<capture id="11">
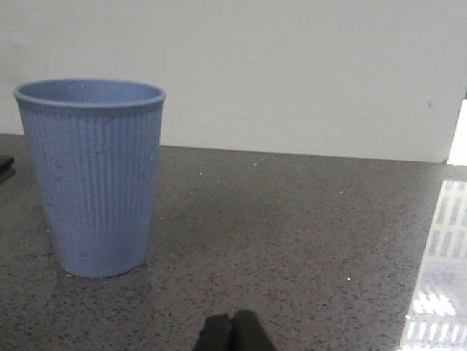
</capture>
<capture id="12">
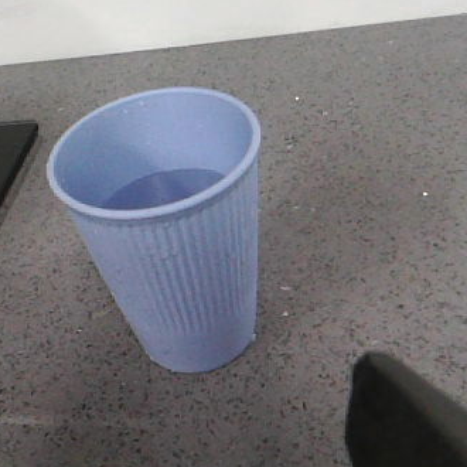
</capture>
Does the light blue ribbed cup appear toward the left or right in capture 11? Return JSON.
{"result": "left"}
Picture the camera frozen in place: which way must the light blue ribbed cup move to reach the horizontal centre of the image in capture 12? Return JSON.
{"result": "right"}
